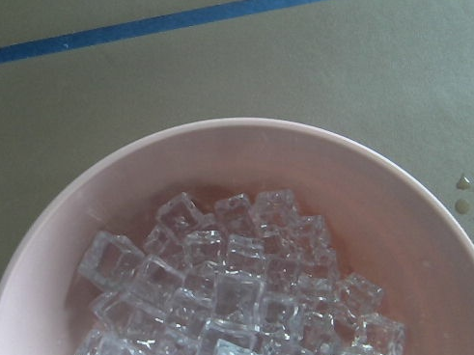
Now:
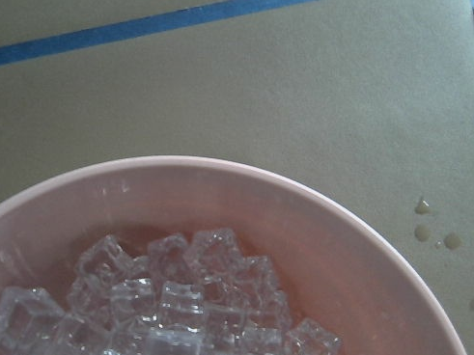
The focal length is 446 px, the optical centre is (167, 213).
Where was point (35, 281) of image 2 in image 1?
[119, 228]
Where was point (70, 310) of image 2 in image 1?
[149, 255]
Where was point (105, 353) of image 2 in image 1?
[181, 289]
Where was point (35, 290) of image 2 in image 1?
[119, 237]
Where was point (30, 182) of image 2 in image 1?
[110, 149]
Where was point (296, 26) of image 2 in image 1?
[352, 15]
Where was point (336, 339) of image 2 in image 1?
[379, 290]
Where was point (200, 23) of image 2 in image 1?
[264, 11]
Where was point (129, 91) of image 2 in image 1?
[199, 71]
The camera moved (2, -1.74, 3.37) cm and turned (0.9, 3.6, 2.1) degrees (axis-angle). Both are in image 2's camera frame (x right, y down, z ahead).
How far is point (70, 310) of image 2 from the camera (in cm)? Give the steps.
Match in image 1: (149, 255)
Lens distortion: small
With the camera's turn undone = (149, 255) rotated by (-0.9, -3.6, -2.1) degrees = (122, 263)
Parallax in x = 122 - 70 = 52 px
Pixels from centre = 122 - 167 = -45 px
Depth = (focal length * move right - pixels from centre * move ahead) / parallax = (446 * 2 - (-45) * 3.37) / 52 = (892 - (-151.65)) / 52 = 1043.65 / 52 = 20.1 cm
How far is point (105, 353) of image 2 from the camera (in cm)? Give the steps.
Match in image 1: (181, 289)
Lens distortion: small
With the camera's turn undone = (181, 289) rotated by (-0.9, -3.6, -2.1) degrees = (156, 296)
Parallax in y = 296 - 353 = -57 px
Pixels from centre = 296 - 213 = 83 px
Depth = (focal length * move down - pixels from centre * move ahead) / parallax = (446 * (-1.74) - 83 * 3.37) / (-57) = (-776.04 - 279.71) / (-57) = -1055.75 / (-57) = 18.5 cm
